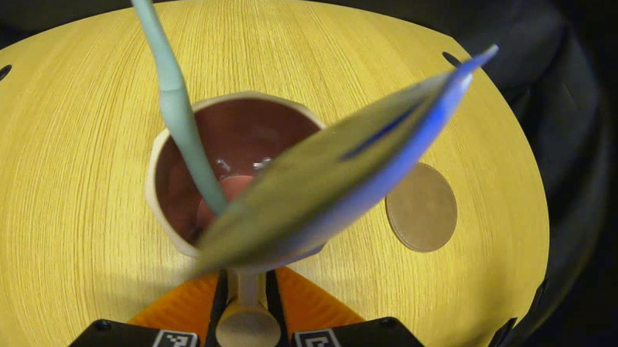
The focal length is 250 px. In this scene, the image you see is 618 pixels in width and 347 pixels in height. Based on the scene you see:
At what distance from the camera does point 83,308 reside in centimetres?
10.0

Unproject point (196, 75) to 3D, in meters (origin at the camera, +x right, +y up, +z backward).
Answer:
(-0.108, 0.114, -0.212)

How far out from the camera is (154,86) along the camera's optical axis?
0.194 meters

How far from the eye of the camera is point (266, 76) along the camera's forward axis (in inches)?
9.04

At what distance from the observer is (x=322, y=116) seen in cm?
22.1

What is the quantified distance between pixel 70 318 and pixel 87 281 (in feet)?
0.159

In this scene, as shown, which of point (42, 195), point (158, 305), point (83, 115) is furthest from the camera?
point (83, 115)

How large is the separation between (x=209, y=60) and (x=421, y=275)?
1.043ft

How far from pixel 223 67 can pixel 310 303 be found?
0.245m

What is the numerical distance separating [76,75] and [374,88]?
356 mm

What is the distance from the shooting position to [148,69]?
200mm

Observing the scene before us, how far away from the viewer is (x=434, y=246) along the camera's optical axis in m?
0.199

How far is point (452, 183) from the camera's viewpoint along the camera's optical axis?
0.235 meters

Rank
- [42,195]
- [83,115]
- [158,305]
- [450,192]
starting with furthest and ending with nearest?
[450,192] > [83,115] > [42,195] > [158,305]

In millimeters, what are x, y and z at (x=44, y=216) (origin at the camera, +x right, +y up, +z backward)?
(-214, -45, -113)

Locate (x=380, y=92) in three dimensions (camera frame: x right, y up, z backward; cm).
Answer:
(8.6, 10.1, -26.0)

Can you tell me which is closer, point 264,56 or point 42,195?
point 42,195

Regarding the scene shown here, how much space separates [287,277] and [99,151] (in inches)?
7.39

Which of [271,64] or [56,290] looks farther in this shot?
[271,64]

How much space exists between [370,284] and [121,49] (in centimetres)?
38.8

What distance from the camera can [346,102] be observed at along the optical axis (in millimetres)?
238

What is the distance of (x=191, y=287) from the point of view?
10.6cm

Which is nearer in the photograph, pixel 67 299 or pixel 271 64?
pixel 67 299
